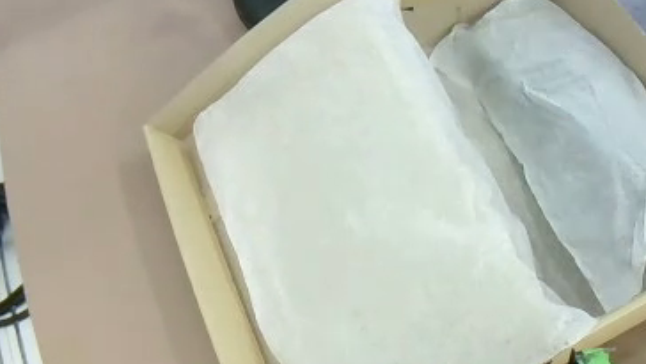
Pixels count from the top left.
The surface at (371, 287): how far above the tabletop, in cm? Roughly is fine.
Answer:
7 centimetres
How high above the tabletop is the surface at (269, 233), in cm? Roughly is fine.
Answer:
3 centimetres
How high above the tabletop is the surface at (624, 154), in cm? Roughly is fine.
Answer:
9 centimetres
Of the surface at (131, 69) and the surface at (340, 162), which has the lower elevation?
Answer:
the surface at (131, 69)
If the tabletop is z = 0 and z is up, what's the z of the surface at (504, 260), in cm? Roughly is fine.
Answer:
12 centimetres
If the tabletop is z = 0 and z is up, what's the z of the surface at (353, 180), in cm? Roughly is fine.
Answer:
8 centimetres
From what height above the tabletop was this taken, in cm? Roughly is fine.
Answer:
48 centimetres
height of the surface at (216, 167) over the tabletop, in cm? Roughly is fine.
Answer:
3 centimetres
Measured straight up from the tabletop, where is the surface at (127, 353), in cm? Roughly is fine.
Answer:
0 centimetres
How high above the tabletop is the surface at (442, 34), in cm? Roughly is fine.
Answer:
3 centimetres
